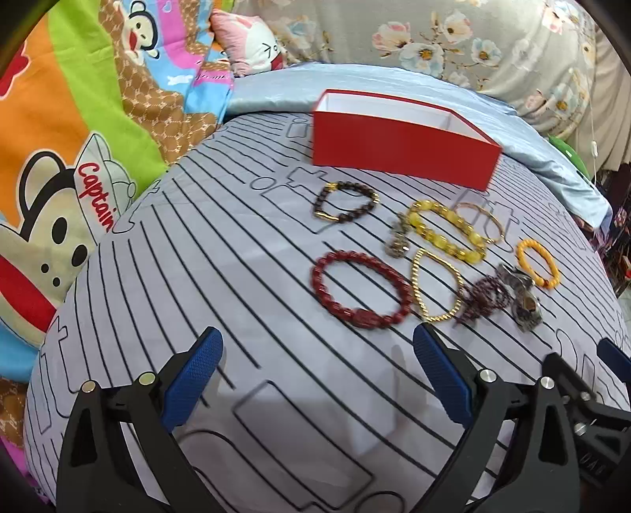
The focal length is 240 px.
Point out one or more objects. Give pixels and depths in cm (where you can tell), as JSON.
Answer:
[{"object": "box", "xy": [402, 148], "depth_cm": 23.3}, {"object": "red bracelet", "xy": [361, 291]}]

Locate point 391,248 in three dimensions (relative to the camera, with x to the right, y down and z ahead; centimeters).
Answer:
(5.6, -0.6, 17.4)

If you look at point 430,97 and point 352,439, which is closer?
point 352,439

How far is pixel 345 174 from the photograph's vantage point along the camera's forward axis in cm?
25.3

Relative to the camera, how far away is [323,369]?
120 millimetres

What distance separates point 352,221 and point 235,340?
132 millimetres

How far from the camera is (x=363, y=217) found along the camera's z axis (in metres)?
0.206

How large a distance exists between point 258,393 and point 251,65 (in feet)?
3.369

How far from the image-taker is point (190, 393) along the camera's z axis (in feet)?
0.243

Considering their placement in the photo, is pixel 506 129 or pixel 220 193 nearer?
pixel 220 193

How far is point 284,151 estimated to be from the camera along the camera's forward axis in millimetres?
294

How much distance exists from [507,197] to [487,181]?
48 millimetres

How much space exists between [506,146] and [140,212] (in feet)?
2.141

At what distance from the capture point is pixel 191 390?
0.248 ft

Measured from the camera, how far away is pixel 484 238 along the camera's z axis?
0.192m

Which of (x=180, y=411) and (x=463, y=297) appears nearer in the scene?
(x=180, y=411)

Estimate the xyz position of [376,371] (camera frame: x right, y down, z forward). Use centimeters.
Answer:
(3.3, 6.3, 11.9)

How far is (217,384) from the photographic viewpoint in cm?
11.1
